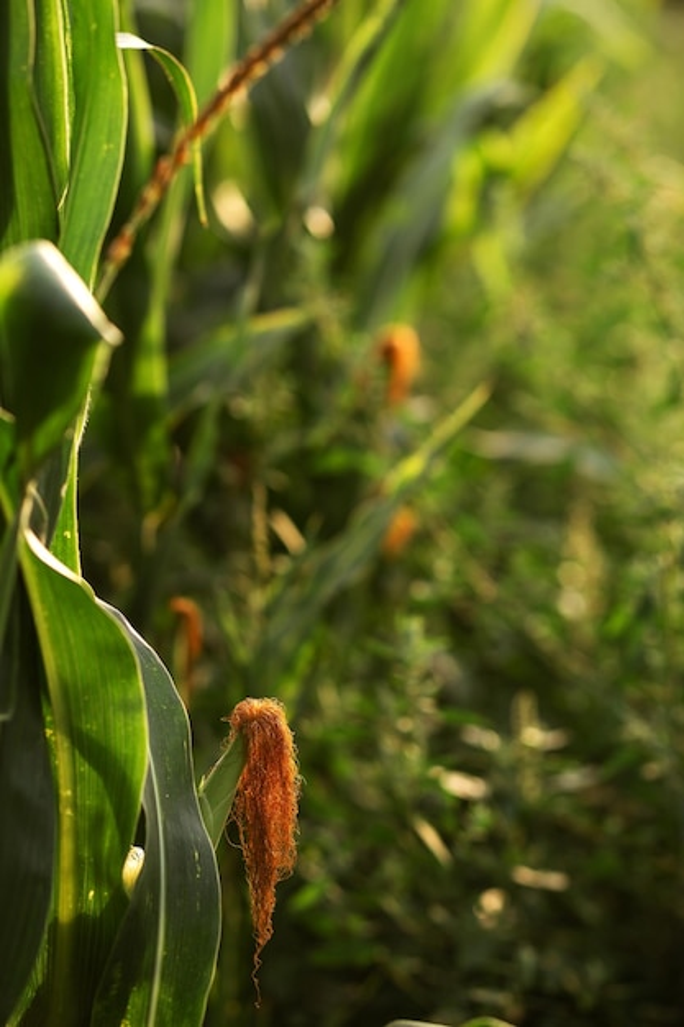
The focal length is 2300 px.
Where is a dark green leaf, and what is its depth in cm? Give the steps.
Pixel: (84, 775)
Opposite edges: (30, 534), (84, 1016)
Span in the image = sqrt((84 - 30)**2 + (1016 - 534)**2) = 485 px
Real span ~ 22.1 cm
Depth = focal length * real span / span in the image = 2300 * 22.1 / 485 = 104.8 cm
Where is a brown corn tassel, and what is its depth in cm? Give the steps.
Pixel: (264, 807)
Opposite edges: (258, 991), (264, 699)
Span in the image = sqrt((264 - 258)**2 + (991 - 699)**2) = 292 px
Real span ~ 13.5 cm
Depth = focal length * real span / span in the image = 2300 * 13.5 / 292 = 106.3 cm
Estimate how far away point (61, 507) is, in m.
1.055
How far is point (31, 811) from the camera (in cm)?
101.6
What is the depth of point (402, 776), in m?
1.399
